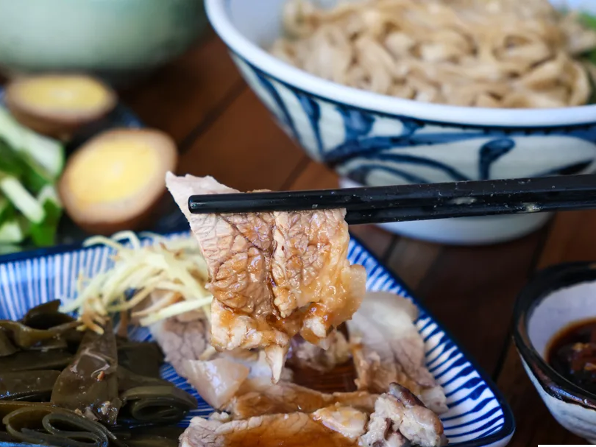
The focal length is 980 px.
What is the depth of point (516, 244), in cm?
40.1
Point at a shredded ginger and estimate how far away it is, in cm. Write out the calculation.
Pixel: (144, 280)
Endpoints: (62, 308), (206, 267)
Size in the image = √((206 − 62)² + (308 − 267)²) = 150 px
Actual size ≈ 5.4 cm
Depth = focal length × actual size ÷ size in the image = 980 × 5.4 ÷ 150 = 35.3 cm
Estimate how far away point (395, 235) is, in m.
0.41
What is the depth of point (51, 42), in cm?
45.0
